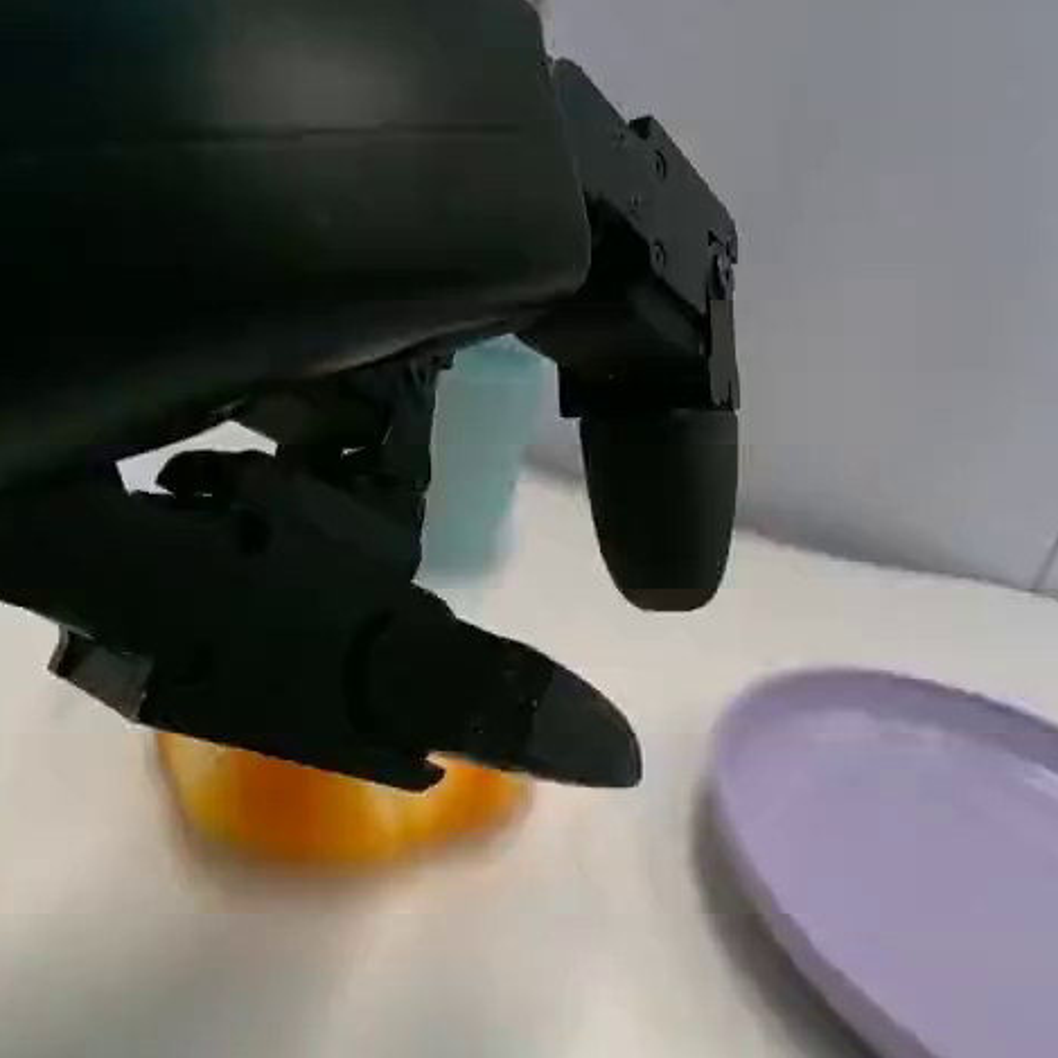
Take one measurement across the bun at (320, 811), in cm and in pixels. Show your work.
Actual size ≈ 8.3 cm
Endpoints: (169, 798), (506, 827)
Size in the image = √((506 − 169)² + (827 − 798)²) = 338 px
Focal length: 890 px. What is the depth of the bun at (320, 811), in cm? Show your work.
Depth = focal length × actual size ÷ size in the image = 890 × 8.3 ÷ 338 = 21.9 cm
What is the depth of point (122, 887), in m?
0.186
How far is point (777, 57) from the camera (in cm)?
46.8
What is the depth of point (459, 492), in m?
0.366
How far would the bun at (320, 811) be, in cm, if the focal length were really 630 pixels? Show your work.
Depth = focal length × actual size ÷ size in the image = 630 × 8.3 ÷ 338 = 15.5 cm
